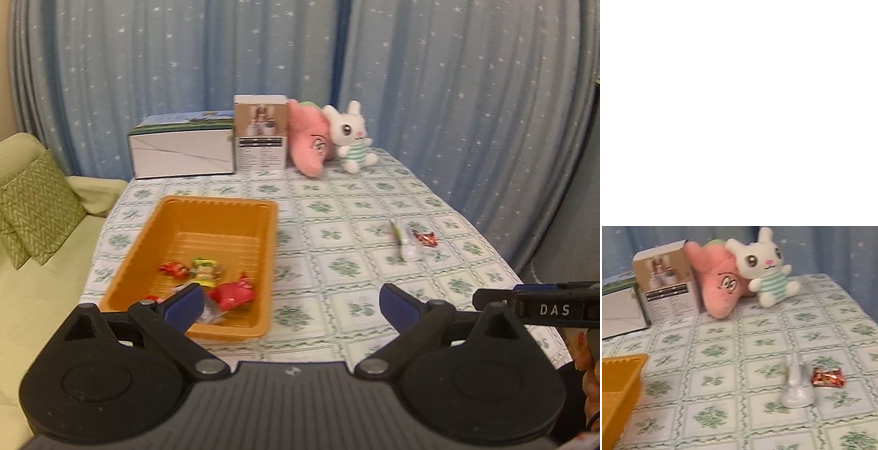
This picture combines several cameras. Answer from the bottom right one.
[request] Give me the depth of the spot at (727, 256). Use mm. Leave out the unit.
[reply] 696
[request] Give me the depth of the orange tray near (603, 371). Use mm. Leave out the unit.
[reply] 502
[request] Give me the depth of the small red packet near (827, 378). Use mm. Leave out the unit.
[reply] 433
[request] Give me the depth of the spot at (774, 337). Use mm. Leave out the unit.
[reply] 574
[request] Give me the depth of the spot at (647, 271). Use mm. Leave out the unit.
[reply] 674
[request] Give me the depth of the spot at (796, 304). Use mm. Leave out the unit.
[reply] 693
